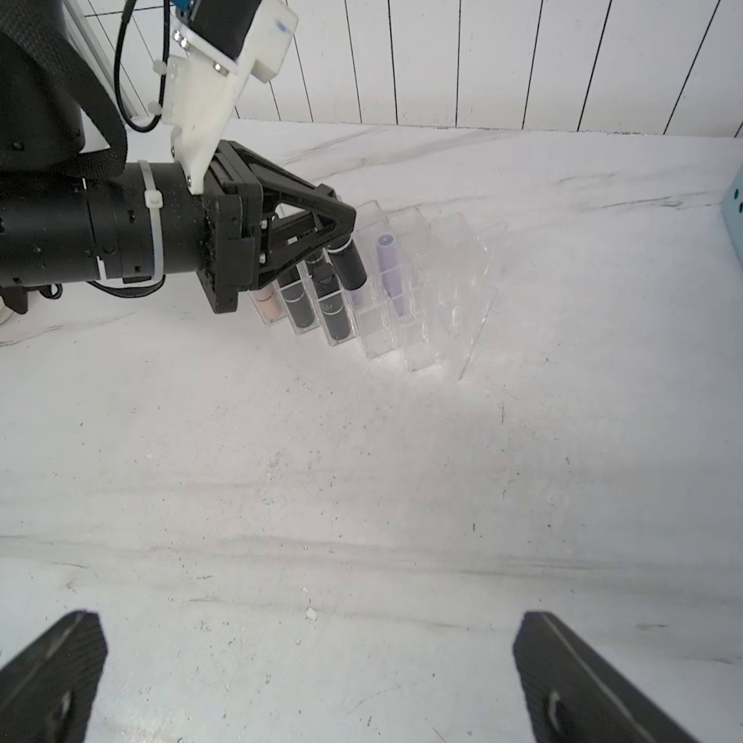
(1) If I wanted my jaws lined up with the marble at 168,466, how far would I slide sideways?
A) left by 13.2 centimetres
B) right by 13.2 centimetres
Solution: A
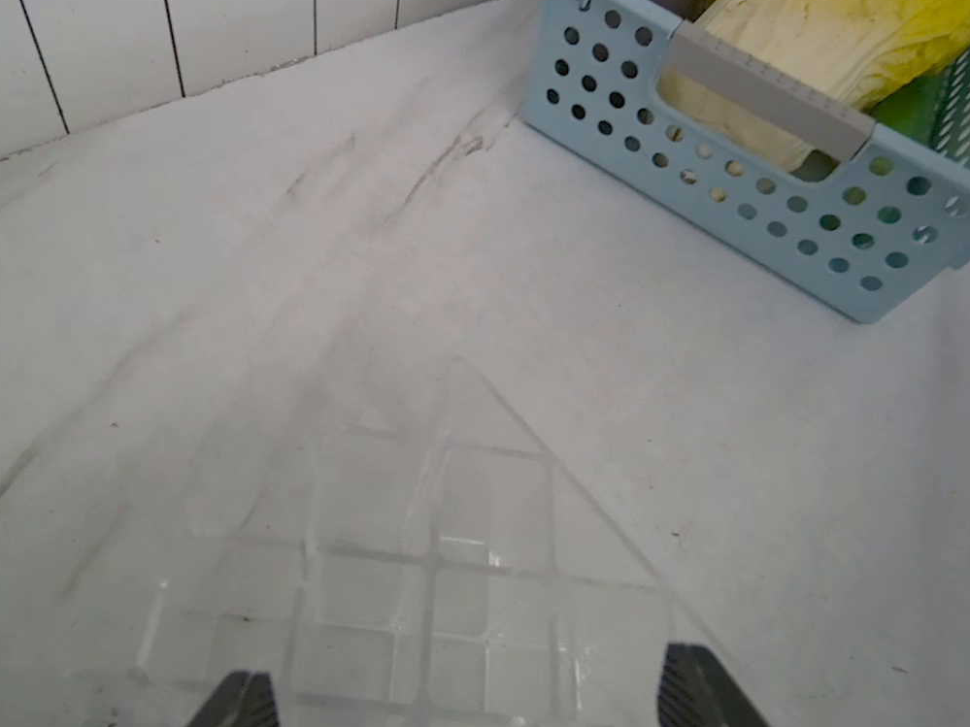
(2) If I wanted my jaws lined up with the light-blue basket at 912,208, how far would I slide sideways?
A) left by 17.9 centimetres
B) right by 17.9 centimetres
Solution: B
